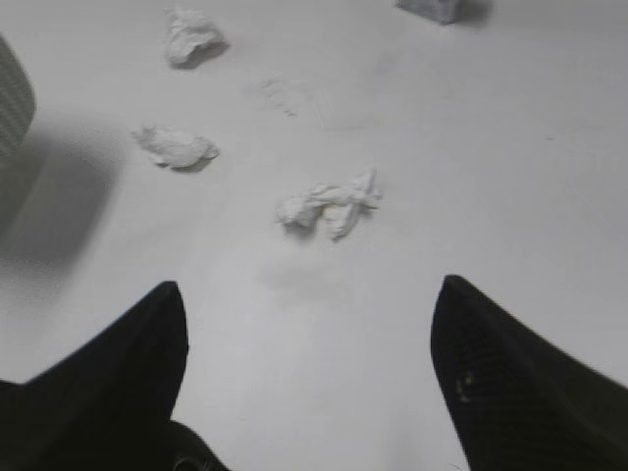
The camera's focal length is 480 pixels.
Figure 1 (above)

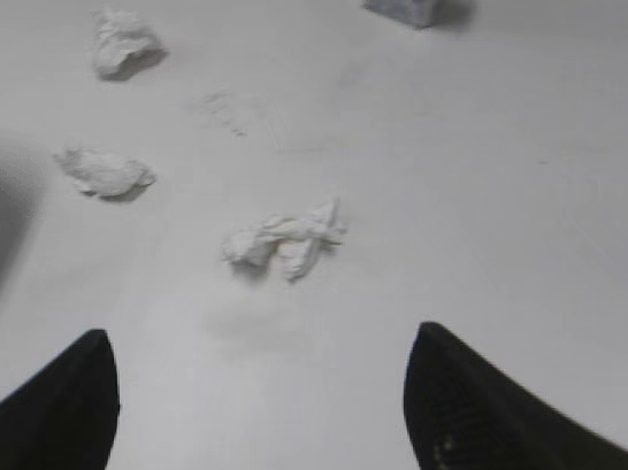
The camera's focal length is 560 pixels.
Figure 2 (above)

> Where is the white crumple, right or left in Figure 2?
left
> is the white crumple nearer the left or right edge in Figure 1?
left
